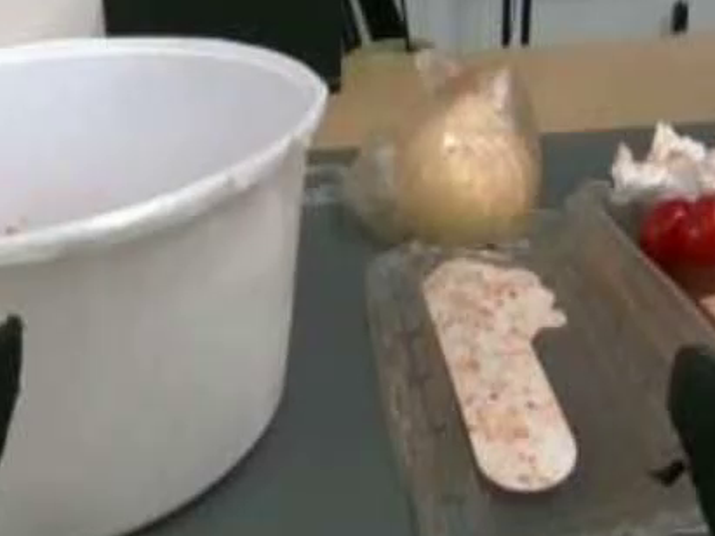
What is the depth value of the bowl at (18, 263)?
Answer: 22.6 cm
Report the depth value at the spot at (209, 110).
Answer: 40.8 cm
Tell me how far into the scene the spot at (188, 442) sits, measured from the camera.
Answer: 28.4 cm
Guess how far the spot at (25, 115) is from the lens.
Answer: 41.1 cm
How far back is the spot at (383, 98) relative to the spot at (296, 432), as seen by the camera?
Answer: 38.9 cm
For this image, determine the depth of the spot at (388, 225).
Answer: 46.9 cm
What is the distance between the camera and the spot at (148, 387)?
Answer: 26.3 cm
